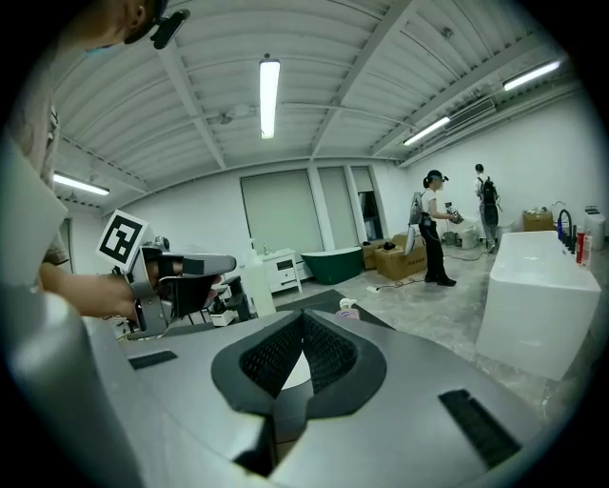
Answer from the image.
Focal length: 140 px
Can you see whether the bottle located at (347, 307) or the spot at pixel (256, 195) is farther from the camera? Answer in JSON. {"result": "spot at pixel (256, 195)"}
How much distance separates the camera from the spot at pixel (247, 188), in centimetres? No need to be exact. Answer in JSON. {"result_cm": 299}
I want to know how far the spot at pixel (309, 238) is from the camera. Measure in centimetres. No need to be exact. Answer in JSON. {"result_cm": 326}
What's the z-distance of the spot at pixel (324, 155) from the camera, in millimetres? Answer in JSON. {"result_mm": 3020}
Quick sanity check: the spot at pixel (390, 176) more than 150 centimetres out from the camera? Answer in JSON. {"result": true}
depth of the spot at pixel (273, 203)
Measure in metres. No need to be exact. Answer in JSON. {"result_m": 3.11}
